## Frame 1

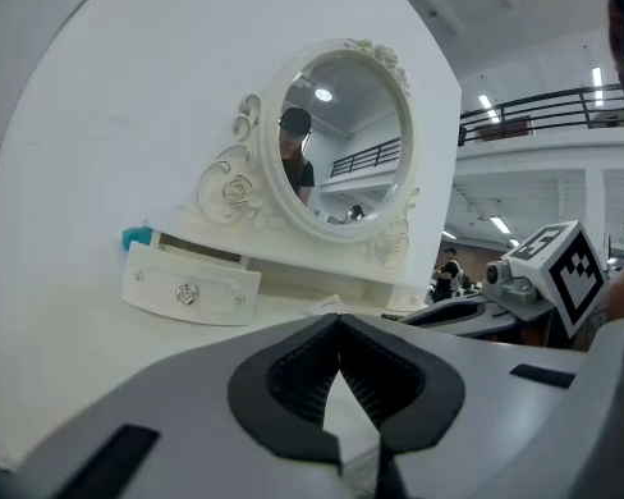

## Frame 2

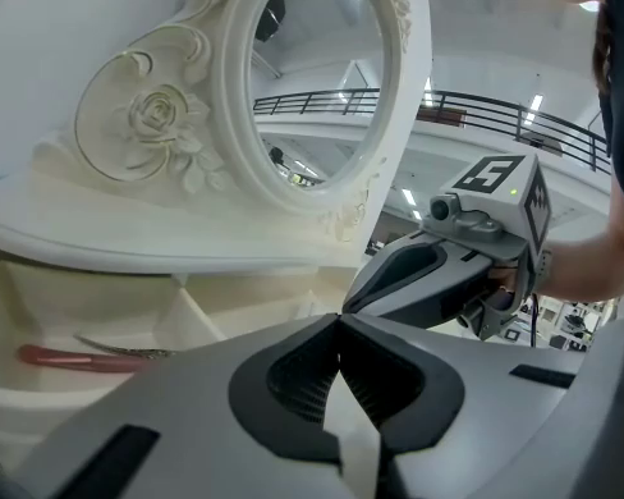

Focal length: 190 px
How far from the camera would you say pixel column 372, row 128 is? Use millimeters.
503 mm

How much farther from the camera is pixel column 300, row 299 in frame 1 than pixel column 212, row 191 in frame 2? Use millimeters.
189 mm

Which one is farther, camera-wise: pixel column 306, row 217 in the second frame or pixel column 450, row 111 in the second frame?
Pixel column 450, row 111 in the second frame

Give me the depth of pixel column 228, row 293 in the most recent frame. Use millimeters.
283 mm

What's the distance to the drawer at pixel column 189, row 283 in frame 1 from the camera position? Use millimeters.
218 mm

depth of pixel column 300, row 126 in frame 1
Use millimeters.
455 mm

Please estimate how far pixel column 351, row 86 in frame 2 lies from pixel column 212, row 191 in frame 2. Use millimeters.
4994 mm

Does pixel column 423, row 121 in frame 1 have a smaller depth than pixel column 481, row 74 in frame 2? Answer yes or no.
Yes

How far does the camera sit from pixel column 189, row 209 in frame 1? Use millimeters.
380 mm

